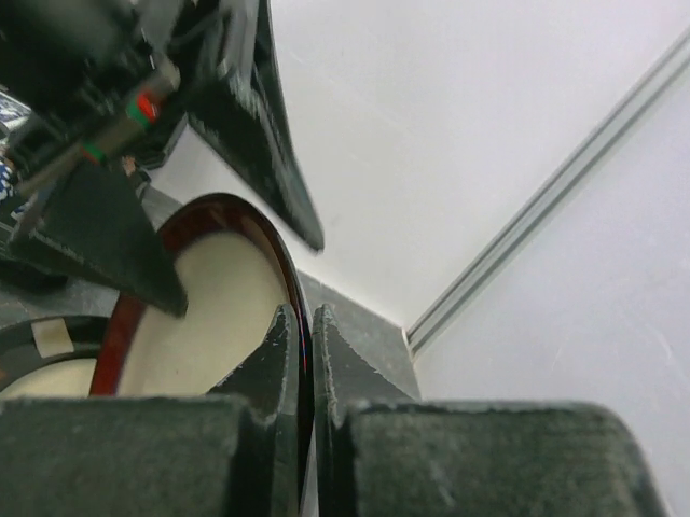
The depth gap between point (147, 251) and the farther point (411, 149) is 15.8 in.
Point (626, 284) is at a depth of 18.9 in.
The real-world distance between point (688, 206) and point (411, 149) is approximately 11.9 in.
